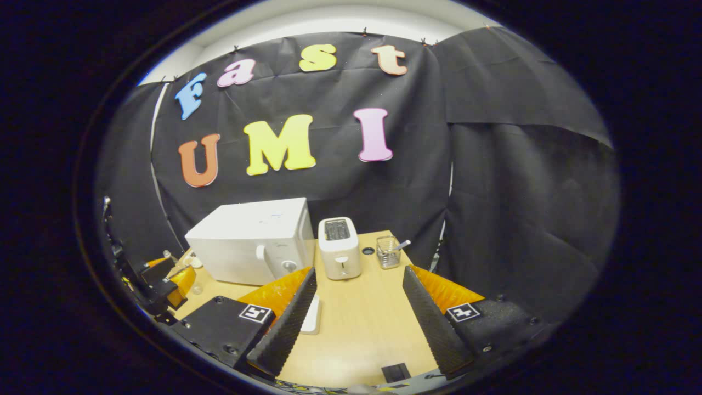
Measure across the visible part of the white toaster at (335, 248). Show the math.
Actual size ≈ 12.2 cm
Opposite edges: (320, 251), (358, 245)
Apparent size = √((358 - 320)² + (251 - 245)²) = 38 px
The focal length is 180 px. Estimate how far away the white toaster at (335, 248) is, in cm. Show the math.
Distance from the camera = focal length · actual size / apparent size = 180 · 12.2 / 38 = 57.8 cm
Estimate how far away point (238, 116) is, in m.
0.658
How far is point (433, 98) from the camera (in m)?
0.772
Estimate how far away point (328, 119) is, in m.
0.781
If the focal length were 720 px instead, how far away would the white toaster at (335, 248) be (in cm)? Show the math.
Distance from the camera = focal length · actual size / apparent size = 720 · 12.2 / 38 = 231.2 cm
